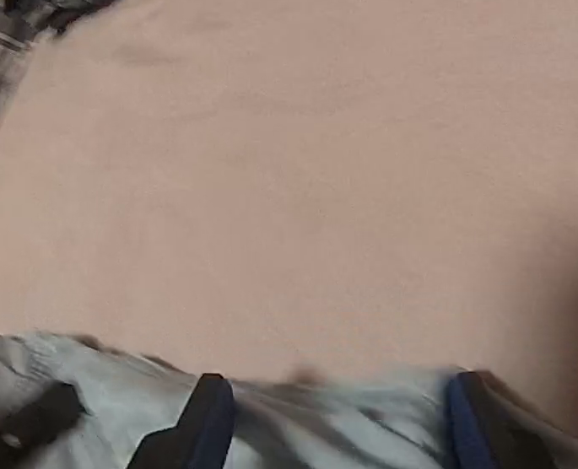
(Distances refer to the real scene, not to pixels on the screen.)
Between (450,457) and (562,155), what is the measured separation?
0.067 m

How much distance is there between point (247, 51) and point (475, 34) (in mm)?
97

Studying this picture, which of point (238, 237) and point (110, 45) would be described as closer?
point (238, 237)

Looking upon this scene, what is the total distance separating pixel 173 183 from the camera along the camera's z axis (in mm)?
198

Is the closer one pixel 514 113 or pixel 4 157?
pixel 514 113

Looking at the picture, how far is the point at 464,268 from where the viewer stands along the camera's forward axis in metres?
0.107

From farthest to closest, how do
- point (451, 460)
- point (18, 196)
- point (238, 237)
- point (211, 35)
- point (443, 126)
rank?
point (18, 196) → point (211, 35) → point (238, 237) → point (443, 126) → point (451, 460)

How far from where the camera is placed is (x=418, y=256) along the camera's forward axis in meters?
0.116

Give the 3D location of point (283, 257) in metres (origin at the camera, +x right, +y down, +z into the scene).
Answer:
(-0.002, 0.006, 0.145)

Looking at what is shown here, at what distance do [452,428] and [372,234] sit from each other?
0.169 ft

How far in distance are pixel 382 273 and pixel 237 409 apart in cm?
5.1

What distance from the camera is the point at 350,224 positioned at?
0.132 m

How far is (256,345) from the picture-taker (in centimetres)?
14.1

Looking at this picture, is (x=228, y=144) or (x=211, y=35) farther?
(x=211, y=35)

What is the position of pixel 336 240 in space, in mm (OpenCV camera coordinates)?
(12, 2, 134)

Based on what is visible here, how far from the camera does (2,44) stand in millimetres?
527

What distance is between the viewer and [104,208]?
0.772 feet

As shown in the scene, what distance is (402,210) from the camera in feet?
0.403

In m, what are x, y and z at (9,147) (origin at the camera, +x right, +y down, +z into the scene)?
(-0.264, -0.084, 0.435)

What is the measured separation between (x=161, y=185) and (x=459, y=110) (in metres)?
0.124

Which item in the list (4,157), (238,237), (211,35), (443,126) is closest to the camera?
(443,126)

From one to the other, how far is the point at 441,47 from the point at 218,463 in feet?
0.382

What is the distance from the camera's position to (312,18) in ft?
0.570
